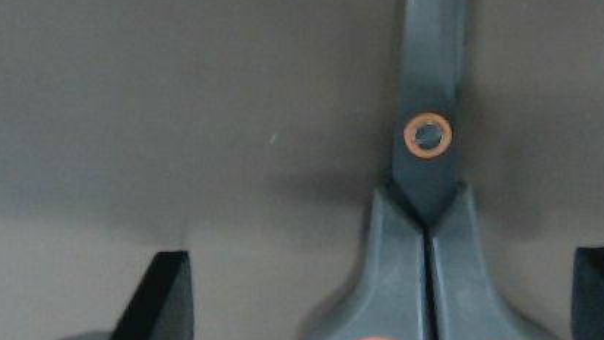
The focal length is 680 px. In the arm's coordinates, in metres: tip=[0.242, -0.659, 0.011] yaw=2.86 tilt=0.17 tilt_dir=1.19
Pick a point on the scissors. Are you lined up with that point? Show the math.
Scissors: pixel (424, 279)
Where the gripper would land: (376, 303)
Gap right in the image ≈ 0.012 m
Gap up in the image ≈ 0.005 m
Image right, in the arm's axes = (cos(yaw), sin(yaw)) = (cos(2.86), sin(2.86)) = (-0.961, 0.278)
Image up, in the arm's axes = (-sin(yaw), cos(yaw)) = (-0.278, -0.961)
Move = gap right · image right + gap up · image up = 0.012 · (-0.961, 0.278) + 0.005 · (-0.278, -0.961) = (-0.013, -0.001) m
New position = tip + move = (0.242, -0.659) + (-0.013, -0.001) = (0.229, -0.660) m
Length of the move = √((-0.013)² + (-0.001)²) = 0.013 m
Lined up (within 0.02 m)? 0.013 < 0.02, so yes
